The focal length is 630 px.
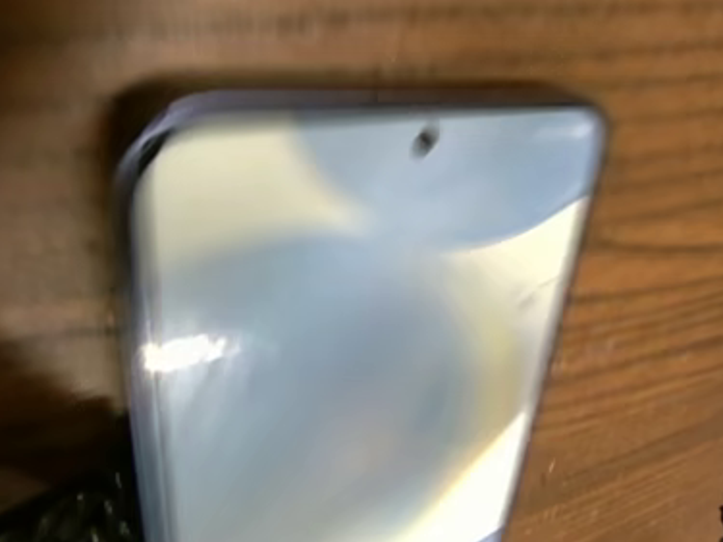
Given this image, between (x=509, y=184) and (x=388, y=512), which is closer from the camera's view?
(x=509, y=184)

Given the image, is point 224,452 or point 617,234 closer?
point 224,452

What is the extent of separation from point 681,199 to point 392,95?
0.078 m

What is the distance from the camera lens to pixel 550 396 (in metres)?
0.142

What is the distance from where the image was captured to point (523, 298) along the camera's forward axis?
0.114 metres

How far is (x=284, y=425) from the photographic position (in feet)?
0.328

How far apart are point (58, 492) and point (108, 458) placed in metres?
0.013

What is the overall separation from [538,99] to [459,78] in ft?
0.054

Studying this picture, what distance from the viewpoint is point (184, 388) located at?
0.292 feet

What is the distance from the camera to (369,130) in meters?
0.084

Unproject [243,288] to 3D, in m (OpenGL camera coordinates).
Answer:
(-0.015, -0.002, -0.086)

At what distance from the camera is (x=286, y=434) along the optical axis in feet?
0.331

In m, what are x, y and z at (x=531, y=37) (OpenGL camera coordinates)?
(0.027, 0.037, -0.096)

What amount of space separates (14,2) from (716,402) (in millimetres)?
200

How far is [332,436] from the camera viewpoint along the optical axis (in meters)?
0.106

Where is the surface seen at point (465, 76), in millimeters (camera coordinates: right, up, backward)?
(16, 30, -94)

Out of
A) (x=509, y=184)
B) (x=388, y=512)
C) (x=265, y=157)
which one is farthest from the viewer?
(x=388, y=512)

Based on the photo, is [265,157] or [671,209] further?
[671,209]

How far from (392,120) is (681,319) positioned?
0.109m

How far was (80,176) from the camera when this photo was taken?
3.11 inches

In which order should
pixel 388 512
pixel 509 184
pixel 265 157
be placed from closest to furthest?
pixel 265 157 < pixel 509 184 < pixel 388 512

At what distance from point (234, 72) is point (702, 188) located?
0.107 meters

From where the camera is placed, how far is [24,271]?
0.082 m
